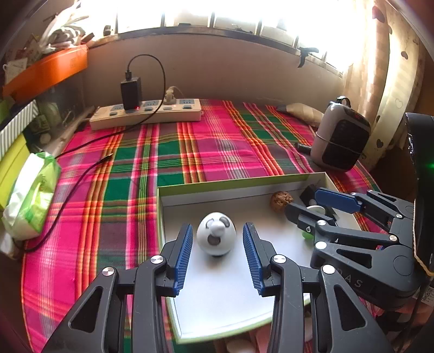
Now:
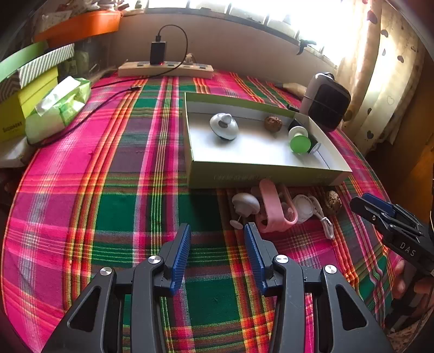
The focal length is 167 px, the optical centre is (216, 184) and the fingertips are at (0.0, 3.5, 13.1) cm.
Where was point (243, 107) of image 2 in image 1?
[241, 187]
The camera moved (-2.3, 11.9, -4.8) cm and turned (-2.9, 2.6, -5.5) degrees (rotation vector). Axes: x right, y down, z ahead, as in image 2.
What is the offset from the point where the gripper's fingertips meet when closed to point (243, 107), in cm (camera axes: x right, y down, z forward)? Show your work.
Same point in image 1: (241, 187)
Lens distortion: too large to triangulate
Depth by eye ≈ 24.5 cm
Right of the camera ≈ 4.3 cm
Down from the camera ≈ -12.4 cm
From the fingertips = (right, down, depth) - fingertips = (4.3, -12.4, 24.5) - (0.0, 3.5, 13.1) = (4.3, -15.9, 11.4) cm
If I closed now, would that point be between the fingertips? no
